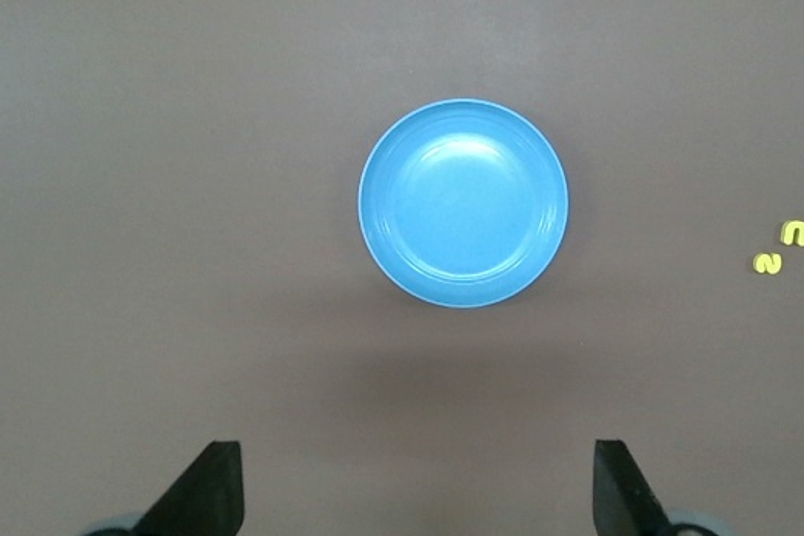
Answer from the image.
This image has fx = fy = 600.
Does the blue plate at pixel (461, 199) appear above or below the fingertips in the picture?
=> above
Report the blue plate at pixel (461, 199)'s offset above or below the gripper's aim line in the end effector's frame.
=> up by 5.4 centimetres
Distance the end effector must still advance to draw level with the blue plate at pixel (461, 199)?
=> 42.2 centimetres
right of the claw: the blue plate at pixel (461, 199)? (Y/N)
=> Y
